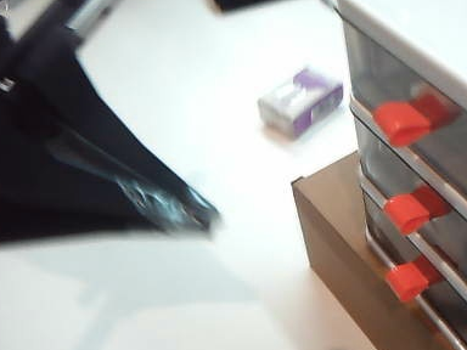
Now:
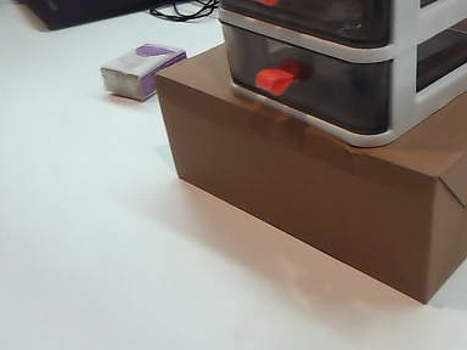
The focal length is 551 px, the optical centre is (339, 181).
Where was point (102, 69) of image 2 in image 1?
[259, 102]
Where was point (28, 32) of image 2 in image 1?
[203, 13]
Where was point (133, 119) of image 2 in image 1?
[281, 165]
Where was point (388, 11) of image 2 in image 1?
out of view
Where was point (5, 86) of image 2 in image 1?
[173, 92]
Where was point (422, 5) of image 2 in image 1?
out of view
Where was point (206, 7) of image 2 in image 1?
out of view
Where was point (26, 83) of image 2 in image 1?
[191, 90]
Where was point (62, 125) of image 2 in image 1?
[214, 159]
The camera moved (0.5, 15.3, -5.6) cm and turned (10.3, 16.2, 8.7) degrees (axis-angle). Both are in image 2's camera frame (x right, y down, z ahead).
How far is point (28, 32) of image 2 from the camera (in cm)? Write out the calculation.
Match in image 1: (203, 13)
Lens distortion: small
With the camera's turn undone = (203, 13) rotated by (-10.3, -16.2, -8.7) degrees = (10, 140)
Shift in y = 140 - 32 = 108 px
Pixels from centre = 140 - 181 = -41 px
Depth = (focal length × move down - pixels from centre × move ahead) / shift = (551 × 15.3 - (-41) × (-5.6)) / 108 = (8430.3 - 229.6) / 108 = 8200.7 / 108 = 75.9 cm
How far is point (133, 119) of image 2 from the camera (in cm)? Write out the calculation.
Match in image 1: (281, 165)
Lens distortion: small
With the camera's turn undone = (281, 165) rotated by (-10.3, -16.2, -8.7) degrees = (118, 290)
Shift in y = 290 - 119 = 171 px
Pixels from centre = 290 - 181 = 109 px
Depth = (focal length × move down - pixels from centre × move ahead) / shift = (551 × 15.3 - 109 × (-5.6)) / 171 = (8430.3 - (-610.4)) / 171 = 9040.7 / 171 = 52.9 cm
